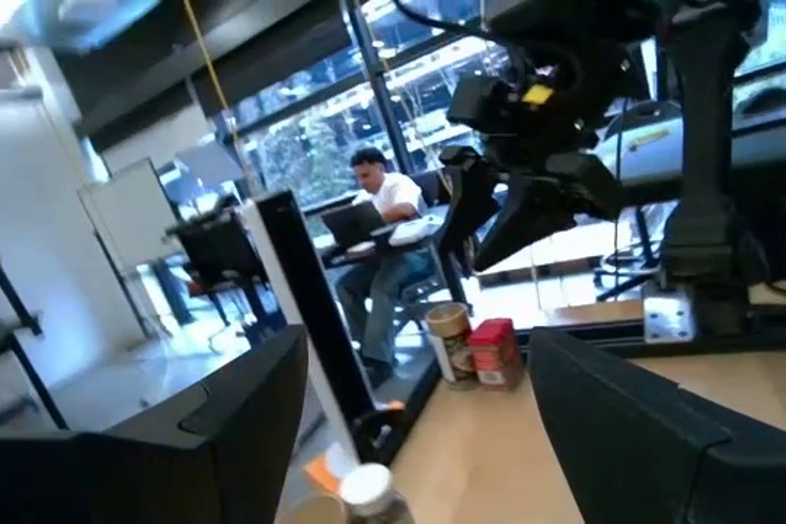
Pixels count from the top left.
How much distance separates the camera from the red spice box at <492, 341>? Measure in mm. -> That's 607 mm.
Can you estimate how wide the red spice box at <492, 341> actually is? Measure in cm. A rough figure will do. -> About 6 cm across.
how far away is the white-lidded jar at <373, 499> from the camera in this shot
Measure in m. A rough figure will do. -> Around 0.37 m.
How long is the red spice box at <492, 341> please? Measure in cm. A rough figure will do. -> I'd put the red spice box at <492, 341> at 9 cm.
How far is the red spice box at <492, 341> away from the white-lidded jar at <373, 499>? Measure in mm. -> Looks like 300 mm.
